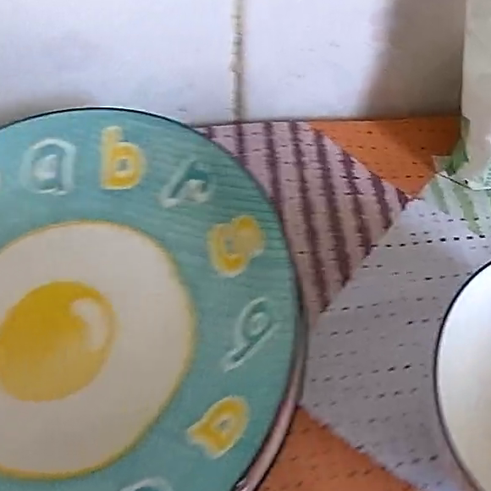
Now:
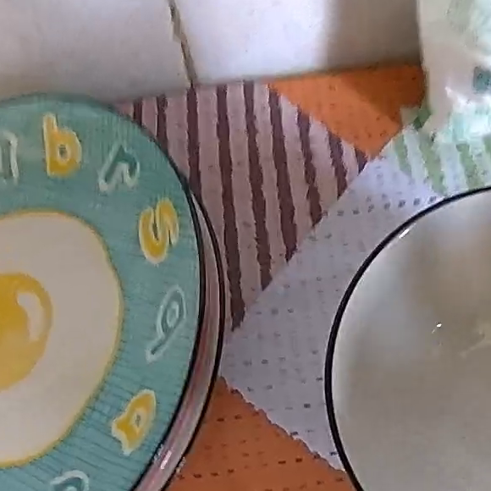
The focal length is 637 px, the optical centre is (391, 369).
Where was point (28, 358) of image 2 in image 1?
[88, 367]
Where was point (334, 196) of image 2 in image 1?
[381, 231]
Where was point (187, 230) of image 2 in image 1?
[275, 242]
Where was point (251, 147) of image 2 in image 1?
[300, 181]
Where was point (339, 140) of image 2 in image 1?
[380, 179]
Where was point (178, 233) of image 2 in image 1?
[262, 246]
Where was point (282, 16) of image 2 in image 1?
[334, 60]
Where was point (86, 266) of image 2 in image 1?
[151, 278]
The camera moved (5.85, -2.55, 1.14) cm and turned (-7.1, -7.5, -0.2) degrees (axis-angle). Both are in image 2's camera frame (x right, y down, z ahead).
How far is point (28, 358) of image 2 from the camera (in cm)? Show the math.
In image 1: (88, 367)
Lens distortion: too large to triangulate
Depth ≈ 22.3 cm
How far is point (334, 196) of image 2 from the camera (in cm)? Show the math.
In image 1: (381, 231)
Lens distortion: small
Without the rotation = (381, 231) rotated by (7.1, 7.5, 0.2) degrees = (467, 144)
Disparity in x = 467 - 334 = 133 px
Pixels from centre = 467 - 391 = 76 px
Depth = (focal length × move right - pixels from centre × move ahead) / disparity = (637 × 5.85 - 76 × 1.14) / 133 = (3726.45 - 86.64) / 133 = 3639.81 / 133 = 27.4 cm
